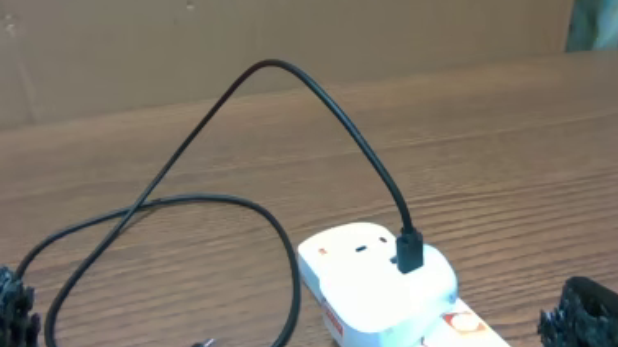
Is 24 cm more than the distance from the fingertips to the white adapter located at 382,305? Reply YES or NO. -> YES
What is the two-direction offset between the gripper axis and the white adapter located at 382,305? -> right by 4.0 cm, then down by 12.7 cm
